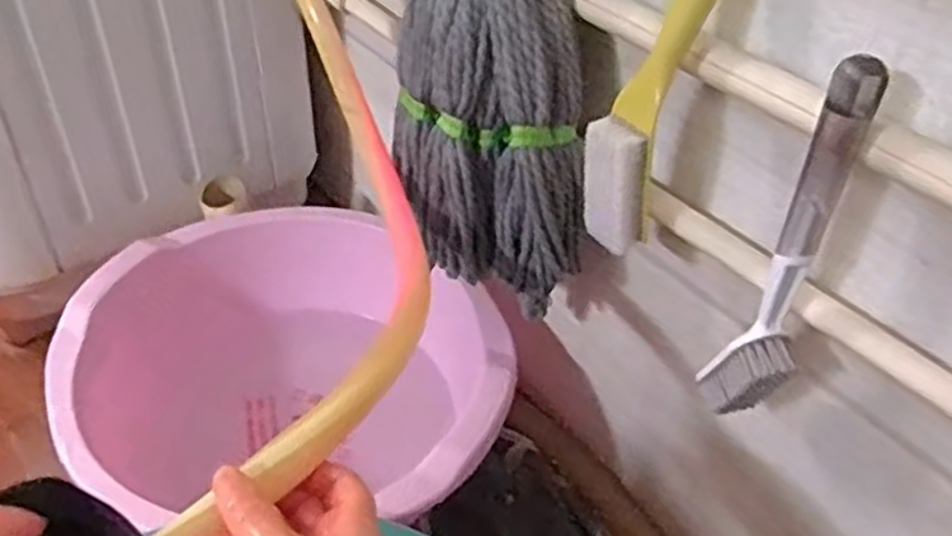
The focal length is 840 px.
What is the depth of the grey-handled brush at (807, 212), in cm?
46.2
